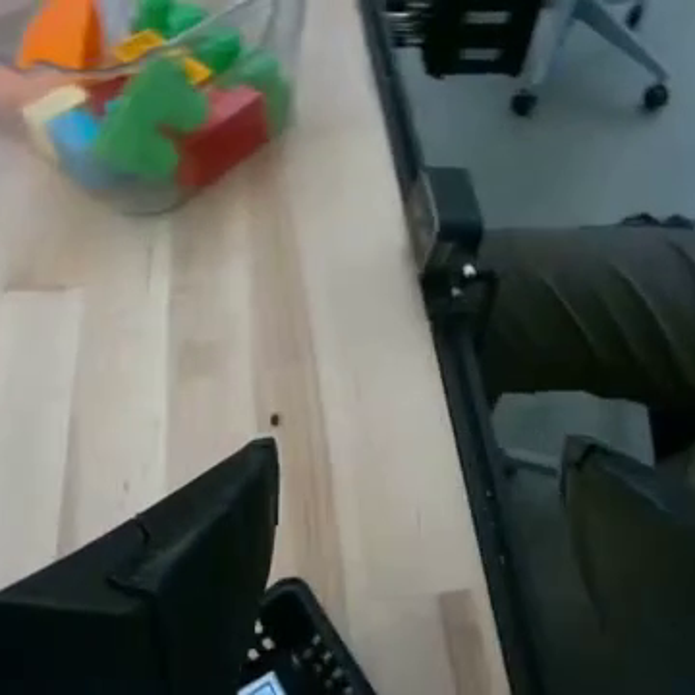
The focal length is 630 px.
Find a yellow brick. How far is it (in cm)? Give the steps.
Pixel: (68, 95)
Opposite edges: (34, 144), (64, 87)
Size in the image = sqrt((64 - 34)^2 + (144 - 87)^2) = 64 px
Actual size: about 3.8 cm
Distance from the camera = focal length * actual size / size in the image = 630 * 3.8 / 64 = 37.4 cm
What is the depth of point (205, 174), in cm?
37.6
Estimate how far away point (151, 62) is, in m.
0.32
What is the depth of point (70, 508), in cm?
28.5
